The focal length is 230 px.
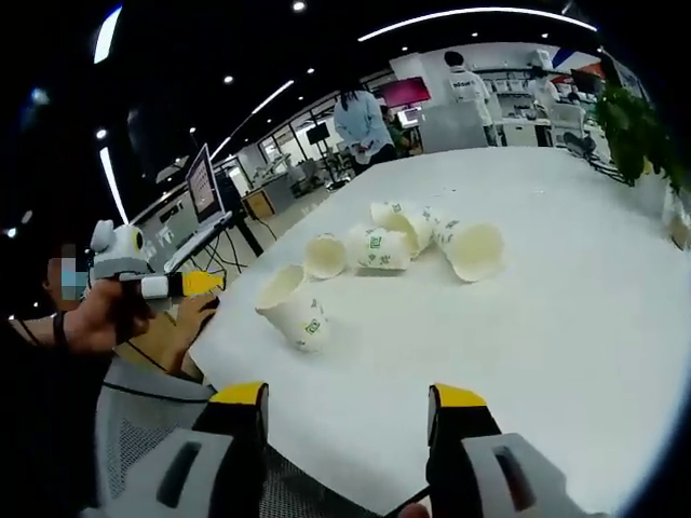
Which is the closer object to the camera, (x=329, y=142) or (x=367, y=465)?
(x=367, y=465)

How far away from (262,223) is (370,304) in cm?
461.3

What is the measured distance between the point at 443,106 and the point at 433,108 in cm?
7.3

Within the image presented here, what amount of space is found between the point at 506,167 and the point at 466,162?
7.21 inches

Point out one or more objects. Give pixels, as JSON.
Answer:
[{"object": "potted plant", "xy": [634, 127]}, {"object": "mesh chair", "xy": [127, 432]}, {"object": "round white table", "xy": [561, 324]}]

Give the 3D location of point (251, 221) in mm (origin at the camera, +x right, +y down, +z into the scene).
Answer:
(-2405, -1335, 5207)

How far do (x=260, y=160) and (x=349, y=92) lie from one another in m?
4.830

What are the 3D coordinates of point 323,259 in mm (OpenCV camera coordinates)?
(-41, -26, 384)

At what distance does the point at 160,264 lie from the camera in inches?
174.03

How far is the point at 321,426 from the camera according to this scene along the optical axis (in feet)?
0.603

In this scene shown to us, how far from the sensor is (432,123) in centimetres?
121.0

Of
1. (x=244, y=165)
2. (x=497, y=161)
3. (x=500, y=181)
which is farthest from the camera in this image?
(x=244, y=165)

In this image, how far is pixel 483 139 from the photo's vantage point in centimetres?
105.4

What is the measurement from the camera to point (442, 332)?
0.221 meters

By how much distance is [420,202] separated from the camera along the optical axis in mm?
512

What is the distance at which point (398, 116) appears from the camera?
218.8 cm

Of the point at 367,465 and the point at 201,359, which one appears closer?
the point at 367,465

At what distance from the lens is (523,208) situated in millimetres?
330
